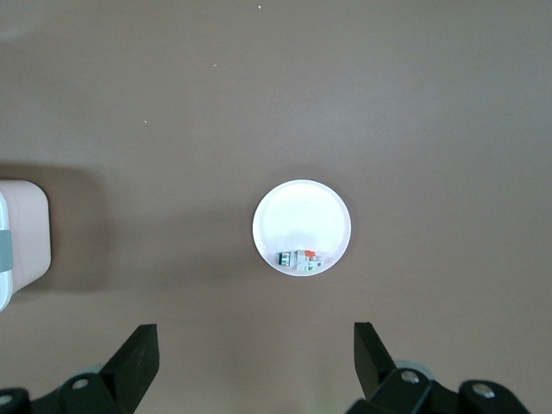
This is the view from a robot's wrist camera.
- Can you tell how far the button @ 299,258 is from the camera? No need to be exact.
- Approximately 62 centimeters.
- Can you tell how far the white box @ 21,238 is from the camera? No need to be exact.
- Approximately 56 centimeters.
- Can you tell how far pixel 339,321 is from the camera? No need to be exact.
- Approximately 67 centimeters.
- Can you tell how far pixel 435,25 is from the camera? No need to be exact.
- Approximately 59 centimeters.
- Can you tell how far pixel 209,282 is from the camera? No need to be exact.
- Approximately 67 centimeters.
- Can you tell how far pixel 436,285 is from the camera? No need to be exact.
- Approximately 65 centimeters.
